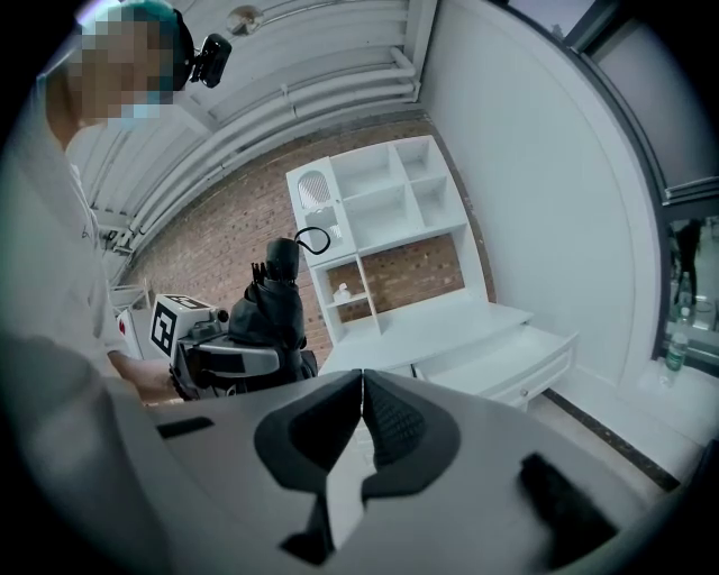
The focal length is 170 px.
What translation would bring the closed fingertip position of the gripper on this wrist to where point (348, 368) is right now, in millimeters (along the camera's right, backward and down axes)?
(-53, -602, 321)

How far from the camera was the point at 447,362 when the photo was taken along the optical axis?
0.653 m

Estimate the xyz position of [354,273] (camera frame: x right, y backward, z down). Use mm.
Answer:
(-60, -1292, -87)

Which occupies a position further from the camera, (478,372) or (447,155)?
(447,155)

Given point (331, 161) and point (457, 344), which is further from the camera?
point (331, 161)

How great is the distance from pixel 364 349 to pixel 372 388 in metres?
0.822

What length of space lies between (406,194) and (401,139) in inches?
16.24

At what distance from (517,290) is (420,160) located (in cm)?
123.1

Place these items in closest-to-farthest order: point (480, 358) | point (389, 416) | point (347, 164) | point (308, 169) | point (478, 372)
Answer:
point (389, 416)
point (478, 372)
point (480, 358)
point (308, 169)
point (347, 164)

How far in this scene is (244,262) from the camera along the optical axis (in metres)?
1.362

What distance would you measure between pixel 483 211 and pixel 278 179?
1770 mm

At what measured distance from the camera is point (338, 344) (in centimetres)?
101.5

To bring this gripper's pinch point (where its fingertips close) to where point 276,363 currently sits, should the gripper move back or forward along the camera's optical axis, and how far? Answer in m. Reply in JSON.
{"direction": "forward", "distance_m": 0.042}

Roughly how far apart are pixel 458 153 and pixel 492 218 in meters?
0.634

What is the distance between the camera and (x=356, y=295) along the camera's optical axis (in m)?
1.036

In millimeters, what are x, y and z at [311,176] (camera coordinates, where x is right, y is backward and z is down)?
(-328, -973, -702)

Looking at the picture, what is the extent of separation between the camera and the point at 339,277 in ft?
4.282

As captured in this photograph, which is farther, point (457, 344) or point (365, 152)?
point (365, 152)

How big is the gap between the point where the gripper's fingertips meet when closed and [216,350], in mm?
143

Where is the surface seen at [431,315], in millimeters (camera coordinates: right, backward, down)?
(447, -1040, 194)

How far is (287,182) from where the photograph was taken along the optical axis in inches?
51.44

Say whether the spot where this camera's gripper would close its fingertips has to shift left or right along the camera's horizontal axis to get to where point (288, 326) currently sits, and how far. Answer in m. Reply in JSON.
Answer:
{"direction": "left", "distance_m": 0.074}

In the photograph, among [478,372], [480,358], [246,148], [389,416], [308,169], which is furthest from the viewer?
[246,148]

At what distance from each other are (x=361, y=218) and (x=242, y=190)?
1.255 metres

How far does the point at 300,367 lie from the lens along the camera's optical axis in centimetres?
18.6

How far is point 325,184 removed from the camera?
0.965m

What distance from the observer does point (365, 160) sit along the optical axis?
3.459 ft
